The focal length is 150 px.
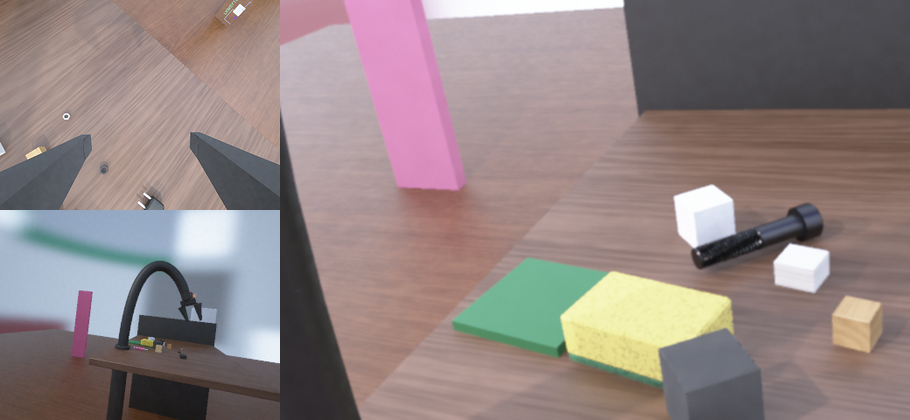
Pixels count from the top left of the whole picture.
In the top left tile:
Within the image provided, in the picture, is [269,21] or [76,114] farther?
[269,21]

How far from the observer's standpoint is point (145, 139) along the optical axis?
1.137 feet

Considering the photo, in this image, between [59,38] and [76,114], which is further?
[59,38]

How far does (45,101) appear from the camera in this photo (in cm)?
33.2

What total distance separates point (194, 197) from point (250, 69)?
1.53 metres

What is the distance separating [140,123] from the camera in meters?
0.35

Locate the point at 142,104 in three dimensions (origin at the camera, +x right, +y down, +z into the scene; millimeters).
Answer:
(7, -1, 367)

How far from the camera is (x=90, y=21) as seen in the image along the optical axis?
403 mm

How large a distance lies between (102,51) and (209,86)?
45.31 inches

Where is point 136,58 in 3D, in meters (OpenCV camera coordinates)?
(-0.009, -0.122, 0.397)

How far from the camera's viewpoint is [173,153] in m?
0.35

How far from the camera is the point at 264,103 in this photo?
4.435 feet

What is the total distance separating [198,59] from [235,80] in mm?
387

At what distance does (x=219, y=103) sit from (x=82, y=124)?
13.84 inches

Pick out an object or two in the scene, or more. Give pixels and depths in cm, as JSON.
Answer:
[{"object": "nut", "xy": [106, 172], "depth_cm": 30.8}, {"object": "charger", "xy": [152, 204], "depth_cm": 29.5}]

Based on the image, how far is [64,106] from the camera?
336 mm

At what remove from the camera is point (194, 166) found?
34.9 cm

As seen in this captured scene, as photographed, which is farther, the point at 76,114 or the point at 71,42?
the point at 71,42
